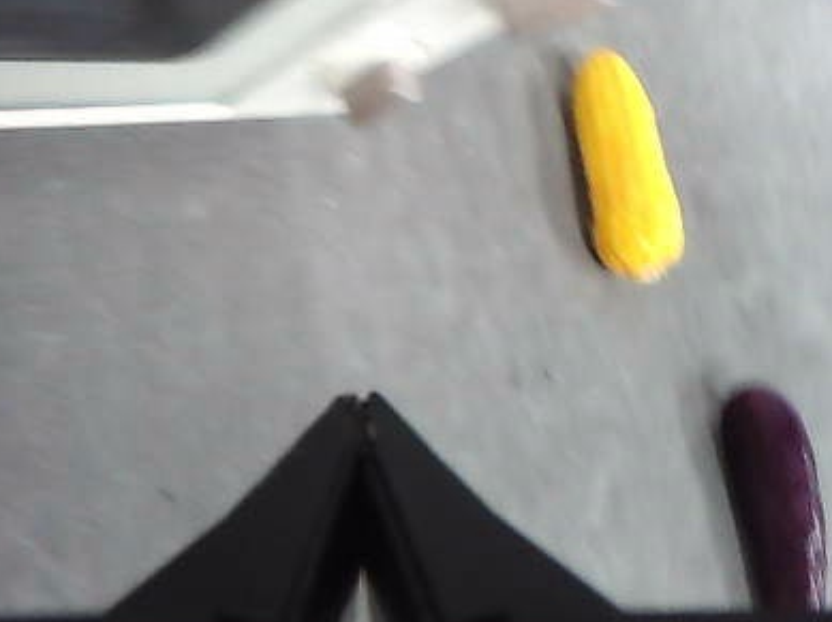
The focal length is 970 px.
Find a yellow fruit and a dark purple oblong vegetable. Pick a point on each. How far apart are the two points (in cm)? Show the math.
Yellow fruit: at (638, 227), depth ≈ 49.9 cm
Dark purple oblong vegetable: at (766, 452), depth ≈ 52.3 cm
Gap in the image plane ≈ 14.2 cm
Depth gap = 52.3 − 49.9 = 2.4 cm
Distance = √(gap in the image plane² + depth gap²) = √(14.2² + 2.4²) = 14.4 cm
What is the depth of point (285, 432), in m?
0.36
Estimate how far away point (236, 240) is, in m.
0.37
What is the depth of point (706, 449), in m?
0.54
